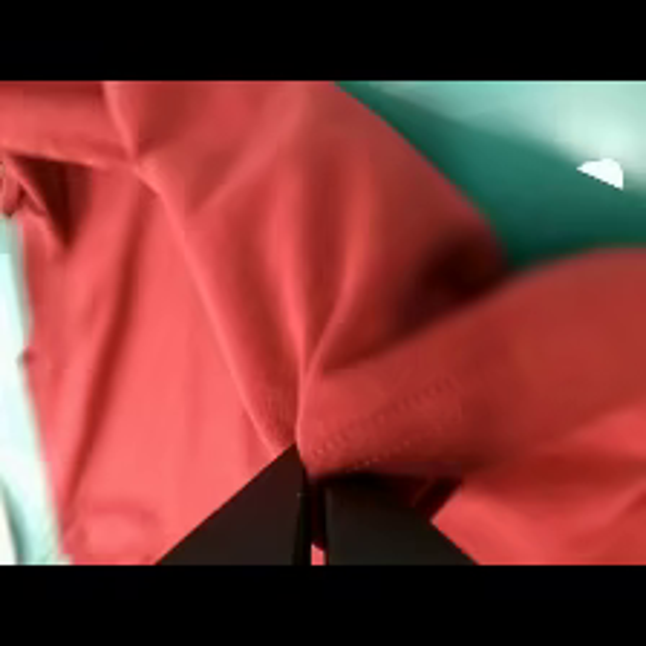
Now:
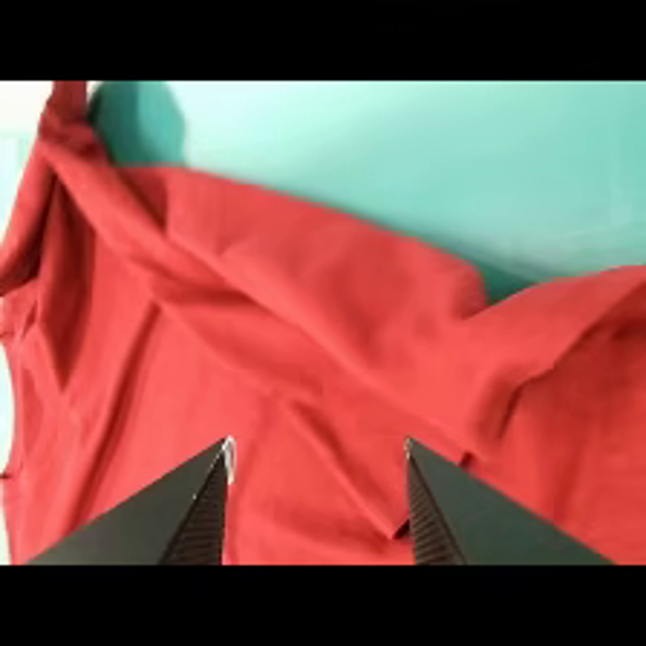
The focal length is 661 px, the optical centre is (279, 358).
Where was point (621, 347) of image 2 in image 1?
out of view
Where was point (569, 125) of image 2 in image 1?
out of view
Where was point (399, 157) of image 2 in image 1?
out of view
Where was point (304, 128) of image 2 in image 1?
out of view
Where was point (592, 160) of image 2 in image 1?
out of view
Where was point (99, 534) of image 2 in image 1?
on the gripper
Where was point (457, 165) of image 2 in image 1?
out of view
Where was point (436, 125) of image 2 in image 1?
out of view
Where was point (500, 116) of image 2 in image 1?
out of view
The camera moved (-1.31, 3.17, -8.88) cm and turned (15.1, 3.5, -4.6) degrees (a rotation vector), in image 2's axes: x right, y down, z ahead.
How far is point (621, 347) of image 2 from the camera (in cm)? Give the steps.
In image 1: out of view, so can't triangulate
Depth by eye ≈ 29.6 cm
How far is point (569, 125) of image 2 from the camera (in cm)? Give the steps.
In image 1: out of view, so can't triangulate
Depth by eye ≈ 31.9 cm
